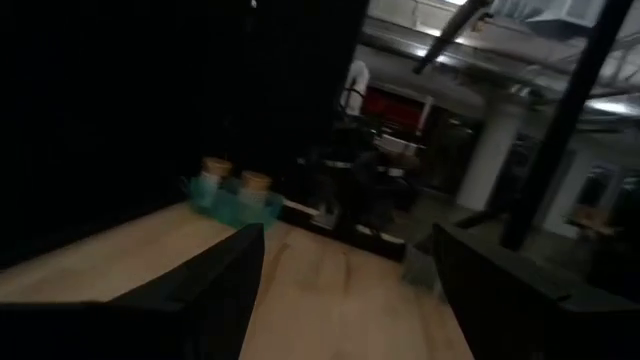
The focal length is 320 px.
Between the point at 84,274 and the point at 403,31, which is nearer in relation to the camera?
the point at 84,274

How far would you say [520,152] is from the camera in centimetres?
455.6

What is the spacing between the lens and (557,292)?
2.43 inches

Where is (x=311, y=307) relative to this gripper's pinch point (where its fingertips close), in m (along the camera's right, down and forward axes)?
(-0.026, 0.160, 0.356)

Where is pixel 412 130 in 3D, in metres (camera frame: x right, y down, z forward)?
(1.206, -0.700, 4.328)

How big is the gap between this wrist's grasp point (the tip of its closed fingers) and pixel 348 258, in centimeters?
56.6

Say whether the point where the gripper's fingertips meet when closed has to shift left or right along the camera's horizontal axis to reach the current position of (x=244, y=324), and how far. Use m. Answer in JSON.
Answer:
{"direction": "left", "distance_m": 0.031}

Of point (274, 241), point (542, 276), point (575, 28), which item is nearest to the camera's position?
point (542, 276)

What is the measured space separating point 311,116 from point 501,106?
412.7cm

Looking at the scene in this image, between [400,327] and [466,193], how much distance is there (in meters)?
4.638

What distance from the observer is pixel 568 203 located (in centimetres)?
439.9

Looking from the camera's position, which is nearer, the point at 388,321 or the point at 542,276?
the point at 542,276

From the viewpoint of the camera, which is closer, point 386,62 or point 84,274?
point 84,274

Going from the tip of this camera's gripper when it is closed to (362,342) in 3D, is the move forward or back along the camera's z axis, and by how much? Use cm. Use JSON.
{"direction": "forward", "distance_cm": 31.3}

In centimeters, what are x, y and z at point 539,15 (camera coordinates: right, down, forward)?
(250.1, -192.7, 368.5)

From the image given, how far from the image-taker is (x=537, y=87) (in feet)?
14.163

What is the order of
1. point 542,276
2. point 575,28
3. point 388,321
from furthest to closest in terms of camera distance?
point 575,28
point 388,321
point 542,276

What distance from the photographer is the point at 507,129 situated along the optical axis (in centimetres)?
449.4

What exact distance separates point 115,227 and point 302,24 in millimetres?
1088

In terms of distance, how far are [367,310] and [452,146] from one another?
4.525 m

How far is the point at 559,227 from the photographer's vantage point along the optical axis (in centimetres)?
443.7

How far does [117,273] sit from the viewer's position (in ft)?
1.356

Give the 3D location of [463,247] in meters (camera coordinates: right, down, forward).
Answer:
(0.038, 0.018, 0.088)

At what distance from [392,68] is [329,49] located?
3555 millimetres

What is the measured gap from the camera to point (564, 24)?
3.694 m

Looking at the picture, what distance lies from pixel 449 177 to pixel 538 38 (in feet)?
6.729

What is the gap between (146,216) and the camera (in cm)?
57.8
